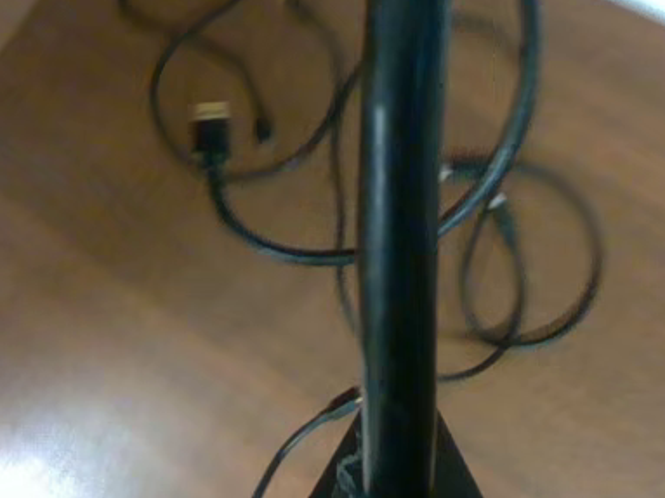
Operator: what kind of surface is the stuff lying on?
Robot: It's a brown, wood-look surface.
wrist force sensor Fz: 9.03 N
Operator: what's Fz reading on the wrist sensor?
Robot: 9.03 N
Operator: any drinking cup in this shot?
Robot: No, there's no cup in view.
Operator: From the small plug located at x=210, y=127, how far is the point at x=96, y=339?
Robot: About 201 millimetres, straight-line.
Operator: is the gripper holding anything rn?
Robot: No grasp is plain to see; a dark pole-like part blocks the middle of the view.
